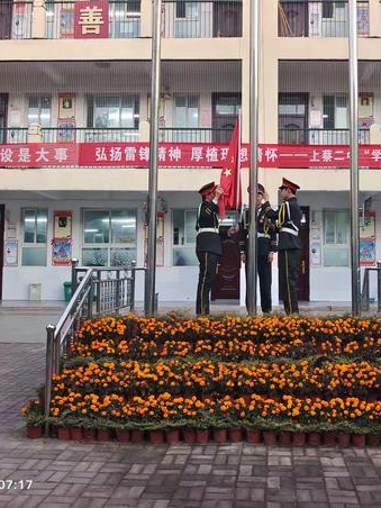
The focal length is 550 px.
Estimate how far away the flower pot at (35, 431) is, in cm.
454.7
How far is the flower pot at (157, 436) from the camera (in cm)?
443.8
